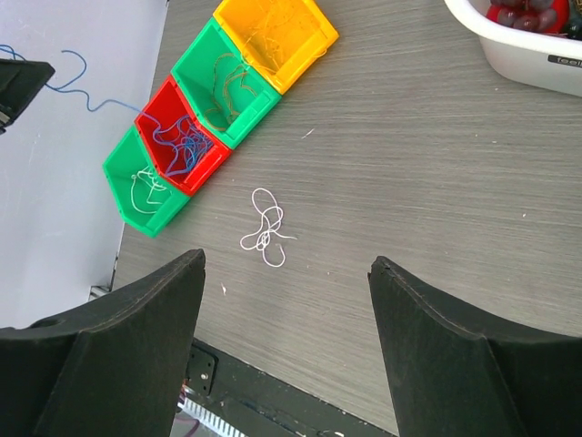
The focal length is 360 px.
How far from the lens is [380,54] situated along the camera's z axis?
1.643 ft

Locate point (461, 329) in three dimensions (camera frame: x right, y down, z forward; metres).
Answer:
(0.035, 0.023, 0.074)

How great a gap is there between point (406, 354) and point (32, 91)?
0.45 metres

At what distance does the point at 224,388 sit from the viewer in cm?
58.0

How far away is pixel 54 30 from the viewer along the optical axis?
2.202 feet

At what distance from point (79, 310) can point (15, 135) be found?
0.75m

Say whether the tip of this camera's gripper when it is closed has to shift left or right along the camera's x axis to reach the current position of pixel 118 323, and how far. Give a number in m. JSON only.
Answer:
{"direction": "left", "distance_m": 0.035}

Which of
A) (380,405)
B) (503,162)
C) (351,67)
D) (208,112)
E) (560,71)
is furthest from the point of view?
(208,112)

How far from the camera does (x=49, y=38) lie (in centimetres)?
66.8

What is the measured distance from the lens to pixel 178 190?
62.5 centimetres

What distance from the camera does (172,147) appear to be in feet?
2.25

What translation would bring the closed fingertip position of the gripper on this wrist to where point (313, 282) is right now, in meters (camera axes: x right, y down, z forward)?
(0.033, 0.076, 0.369)

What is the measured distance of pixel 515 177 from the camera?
15.65 inches

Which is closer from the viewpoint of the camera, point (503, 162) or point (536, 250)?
point (536, 250)

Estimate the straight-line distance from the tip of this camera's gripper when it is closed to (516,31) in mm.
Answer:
288

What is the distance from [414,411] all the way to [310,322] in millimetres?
428

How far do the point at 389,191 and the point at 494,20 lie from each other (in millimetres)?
215

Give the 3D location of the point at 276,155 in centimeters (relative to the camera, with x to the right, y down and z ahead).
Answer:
(-2.5, -10.2, 57.7)

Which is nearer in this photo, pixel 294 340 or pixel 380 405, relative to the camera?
pixel 380 405

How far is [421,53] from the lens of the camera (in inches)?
18.50

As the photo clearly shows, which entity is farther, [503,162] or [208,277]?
[208,277]

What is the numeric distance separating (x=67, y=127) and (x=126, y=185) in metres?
0.17

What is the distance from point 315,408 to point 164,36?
2.582ft

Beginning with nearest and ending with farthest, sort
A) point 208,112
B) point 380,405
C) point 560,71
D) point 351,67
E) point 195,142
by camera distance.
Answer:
point 560,71 → point 380,405 → point 351,67 → point 208,112 → point 195,142

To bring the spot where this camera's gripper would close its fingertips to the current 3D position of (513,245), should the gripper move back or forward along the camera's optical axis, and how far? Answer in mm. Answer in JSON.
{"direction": "forward", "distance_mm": 242}

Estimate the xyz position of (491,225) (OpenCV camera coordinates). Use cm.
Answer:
(22.8, 0.8, 40.5)

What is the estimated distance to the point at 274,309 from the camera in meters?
0.55
